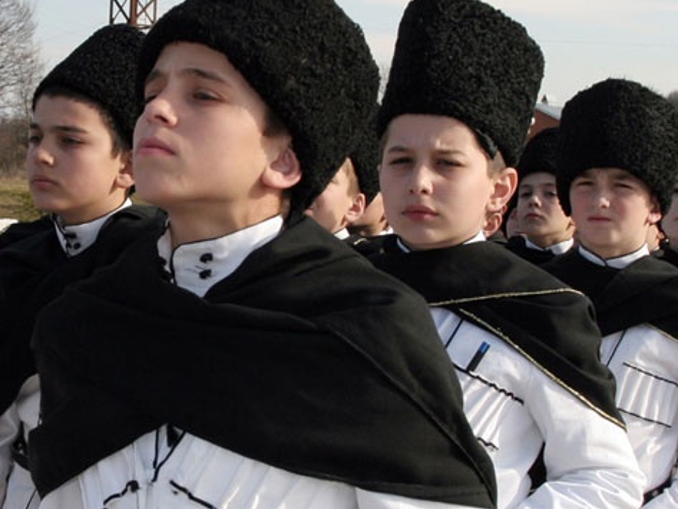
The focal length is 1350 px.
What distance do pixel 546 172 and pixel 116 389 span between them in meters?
4.74

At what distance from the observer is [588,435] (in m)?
3.30

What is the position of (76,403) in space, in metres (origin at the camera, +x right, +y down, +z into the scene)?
(-0.45, 0.26, 2.28)

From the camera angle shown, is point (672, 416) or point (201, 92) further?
point (672, 416)

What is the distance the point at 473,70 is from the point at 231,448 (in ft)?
4.73

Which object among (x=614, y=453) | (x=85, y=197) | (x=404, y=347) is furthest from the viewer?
(x=85, y=197)

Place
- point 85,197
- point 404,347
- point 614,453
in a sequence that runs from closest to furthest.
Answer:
1. point 404,347
2. point 614,453
3. point 85,197

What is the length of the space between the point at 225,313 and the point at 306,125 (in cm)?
37

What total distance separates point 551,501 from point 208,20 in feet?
4.93

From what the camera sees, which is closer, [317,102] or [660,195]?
[317,102]

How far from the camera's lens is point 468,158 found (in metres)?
3.36

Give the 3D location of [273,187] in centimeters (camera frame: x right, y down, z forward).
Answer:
(-12, -12, 237)

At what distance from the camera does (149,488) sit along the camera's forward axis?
86.9 inches

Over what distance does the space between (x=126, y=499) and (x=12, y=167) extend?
179 feet

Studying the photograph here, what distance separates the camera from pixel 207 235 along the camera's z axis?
2.36m

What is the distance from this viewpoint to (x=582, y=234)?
4632 mm

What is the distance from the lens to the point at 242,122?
2.27 meters

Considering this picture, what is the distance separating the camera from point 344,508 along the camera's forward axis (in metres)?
2.21

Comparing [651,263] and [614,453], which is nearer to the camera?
[614,453]

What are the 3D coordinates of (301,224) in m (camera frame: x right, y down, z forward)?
(-0.07, -0.05, 2.36)

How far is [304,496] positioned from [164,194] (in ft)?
1.78

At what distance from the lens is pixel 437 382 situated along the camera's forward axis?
2.22 metres

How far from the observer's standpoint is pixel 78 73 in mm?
4098
